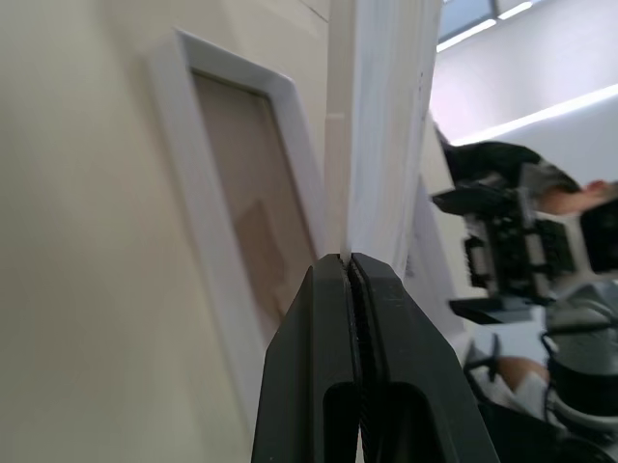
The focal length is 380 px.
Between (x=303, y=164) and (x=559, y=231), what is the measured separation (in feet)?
0.527

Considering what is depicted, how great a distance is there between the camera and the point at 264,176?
0.712 ft

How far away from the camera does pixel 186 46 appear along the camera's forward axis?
177mm

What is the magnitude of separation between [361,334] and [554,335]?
1.079 ft

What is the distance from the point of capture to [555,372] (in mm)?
342

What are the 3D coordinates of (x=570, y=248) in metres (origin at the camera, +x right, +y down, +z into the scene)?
(0.154, 0.009, 0.222)

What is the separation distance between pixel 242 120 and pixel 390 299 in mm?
170

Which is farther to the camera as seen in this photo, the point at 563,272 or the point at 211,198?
the point at 563,272

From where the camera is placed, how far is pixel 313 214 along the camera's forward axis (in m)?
0.239

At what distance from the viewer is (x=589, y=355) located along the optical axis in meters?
0.314

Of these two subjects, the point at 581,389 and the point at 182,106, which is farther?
the point at 581,389

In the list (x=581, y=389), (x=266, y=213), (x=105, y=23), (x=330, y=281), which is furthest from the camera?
(x=581, y=389)

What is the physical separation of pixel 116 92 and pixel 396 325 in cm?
14.2

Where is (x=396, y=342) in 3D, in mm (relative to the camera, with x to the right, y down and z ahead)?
(15, 18, 64)

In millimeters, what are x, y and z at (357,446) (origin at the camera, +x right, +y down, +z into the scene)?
(8, 35, 61)

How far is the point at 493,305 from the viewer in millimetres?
222

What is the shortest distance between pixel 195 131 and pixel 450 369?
0.141 metres

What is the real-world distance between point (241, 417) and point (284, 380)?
11.0cm

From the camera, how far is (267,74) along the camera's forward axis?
233mm

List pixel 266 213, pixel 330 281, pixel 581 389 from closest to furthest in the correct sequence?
pixel 330 281 → pixel 266 213 → pixel 581 389

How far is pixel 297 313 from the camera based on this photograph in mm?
73

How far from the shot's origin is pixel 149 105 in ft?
0.526

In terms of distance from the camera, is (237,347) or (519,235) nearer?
(237,347)
